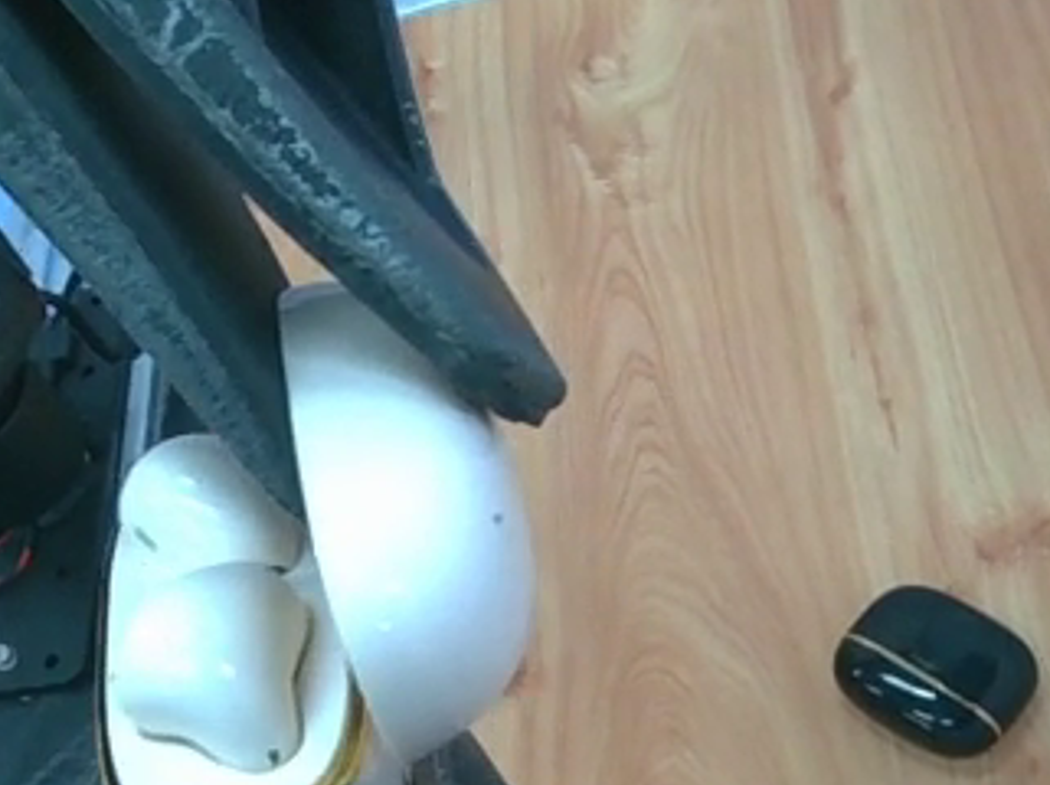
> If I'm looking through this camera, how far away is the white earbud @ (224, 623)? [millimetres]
109
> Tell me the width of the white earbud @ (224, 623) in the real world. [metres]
0.015
